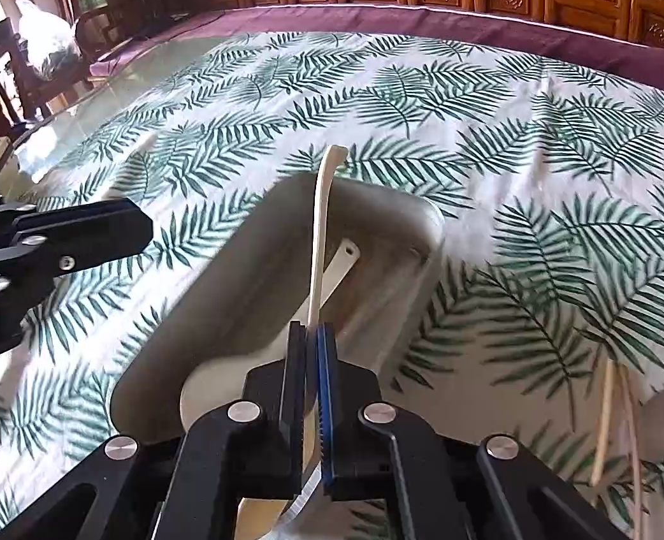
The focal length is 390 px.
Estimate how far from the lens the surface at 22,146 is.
59 cm
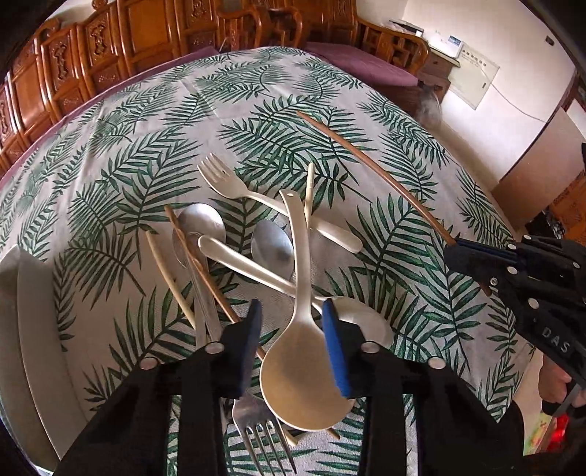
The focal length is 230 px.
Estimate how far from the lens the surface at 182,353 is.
13 cm
